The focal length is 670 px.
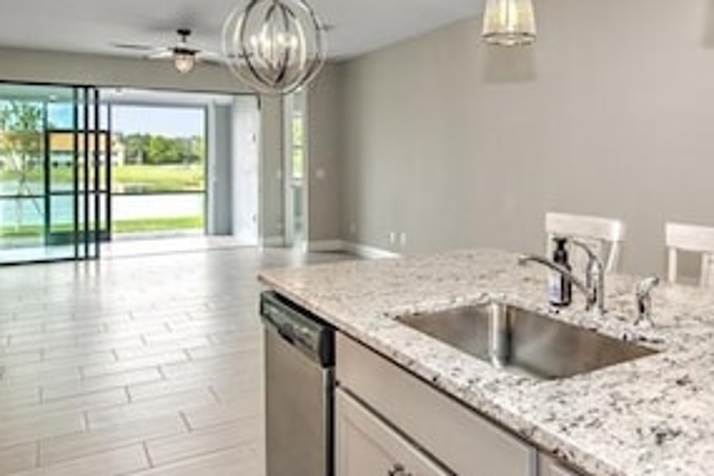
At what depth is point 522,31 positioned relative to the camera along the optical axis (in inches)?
90.9

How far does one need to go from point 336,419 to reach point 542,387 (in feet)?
2.81

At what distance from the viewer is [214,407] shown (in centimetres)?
394

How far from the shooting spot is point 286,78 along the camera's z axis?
13.4 feet

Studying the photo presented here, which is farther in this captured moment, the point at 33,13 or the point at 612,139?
the point at 33,13

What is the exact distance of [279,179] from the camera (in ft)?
35.6

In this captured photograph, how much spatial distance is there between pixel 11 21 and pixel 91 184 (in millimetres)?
3069

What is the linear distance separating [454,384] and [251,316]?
4737 millimetres

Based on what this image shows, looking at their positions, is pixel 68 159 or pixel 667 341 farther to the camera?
pixel 68 159

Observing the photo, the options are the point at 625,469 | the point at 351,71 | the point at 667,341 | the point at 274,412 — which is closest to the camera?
the point at 625,469

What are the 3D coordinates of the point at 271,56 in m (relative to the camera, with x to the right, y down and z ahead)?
(-0.44, -1.03, 3.92)

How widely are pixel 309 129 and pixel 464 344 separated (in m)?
7.99

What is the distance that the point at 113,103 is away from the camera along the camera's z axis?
1276cm

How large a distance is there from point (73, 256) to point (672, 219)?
8.14m

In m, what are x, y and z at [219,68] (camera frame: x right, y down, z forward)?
(-1.85, -2.46, 10.17)

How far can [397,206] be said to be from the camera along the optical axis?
8372 mm

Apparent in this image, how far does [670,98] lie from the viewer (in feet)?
13.4

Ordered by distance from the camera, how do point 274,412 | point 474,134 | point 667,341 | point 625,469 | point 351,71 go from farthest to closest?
1. point 351,71
2. point 474,134
3. point 274,412
4. point 667,341
5. point 625,469

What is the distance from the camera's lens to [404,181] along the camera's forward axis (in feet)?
26.7

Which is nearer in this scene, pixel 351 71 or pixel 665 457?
pixel 665 457

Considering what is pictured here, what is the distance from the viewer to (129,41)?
8358mm

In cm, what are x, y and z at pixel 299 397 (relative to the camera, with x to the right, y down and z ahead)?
(-14, 46, 218)

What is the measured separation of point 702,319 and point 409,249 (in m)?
6.53
